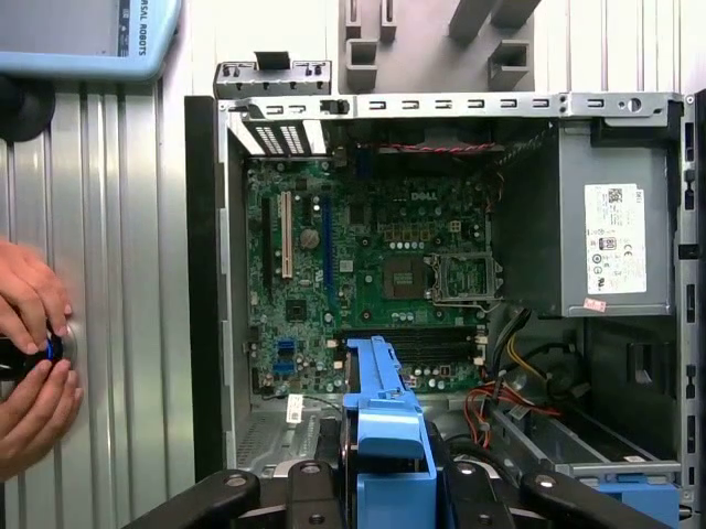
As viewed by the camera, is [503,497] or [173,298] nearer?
[503,497]

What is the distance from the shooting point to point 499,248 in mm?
432

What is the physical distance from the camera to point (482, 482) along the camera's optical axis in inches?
4.12

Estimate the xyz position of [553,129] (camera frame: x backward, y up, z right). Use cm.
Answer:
(-31.5, 10.3, 14.6)

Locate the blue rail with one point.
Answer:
(381, 387)

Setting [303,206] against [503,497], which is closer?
[503,497]

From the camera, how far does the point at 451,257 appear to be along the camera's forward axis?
1.444 feet

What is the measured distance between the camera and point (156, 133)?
18.11 inches

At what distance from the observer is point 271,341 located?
0.446m

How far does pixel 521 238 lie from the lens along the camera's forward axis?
377mm

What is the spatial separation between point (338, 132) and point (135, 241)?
25.9 cm

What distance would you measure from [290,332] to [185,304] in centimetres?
11.9

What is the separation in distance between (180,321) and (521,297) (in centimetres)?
34.4

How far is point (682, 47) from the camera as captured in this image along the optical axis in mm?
465

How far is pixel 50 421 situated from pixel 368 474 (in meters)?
0.450

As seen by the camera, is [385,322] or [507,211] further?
[385,322]

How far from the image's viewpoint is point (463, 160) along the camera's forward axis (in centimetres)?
35.1

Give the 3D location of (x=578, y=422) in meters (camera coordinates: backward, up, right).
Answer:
(-0.402, -0.142, 0.210)
